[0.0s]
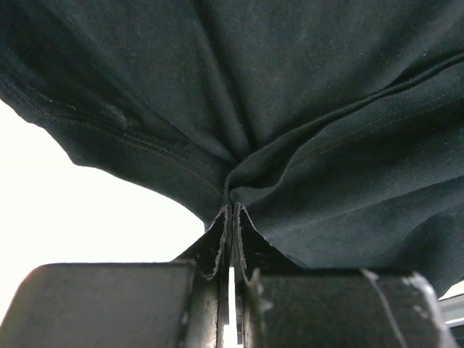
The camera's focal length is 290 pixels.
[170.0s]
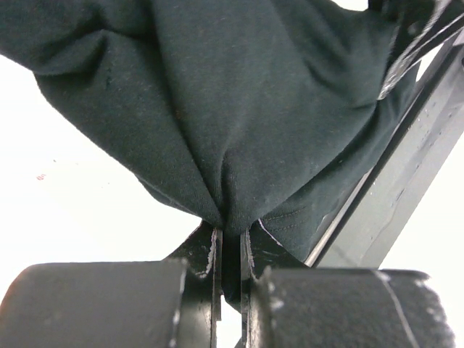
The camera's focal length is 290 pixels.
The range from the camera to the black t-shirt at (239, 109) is 6 in.
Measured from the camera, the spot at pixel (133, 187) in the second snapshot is 10 in away.
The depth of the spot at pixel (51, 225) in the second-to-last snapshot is 10 in.
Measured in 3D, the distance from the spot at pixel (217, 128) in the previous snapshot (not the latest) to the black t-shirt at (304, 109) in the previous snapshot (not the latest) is 2 in.
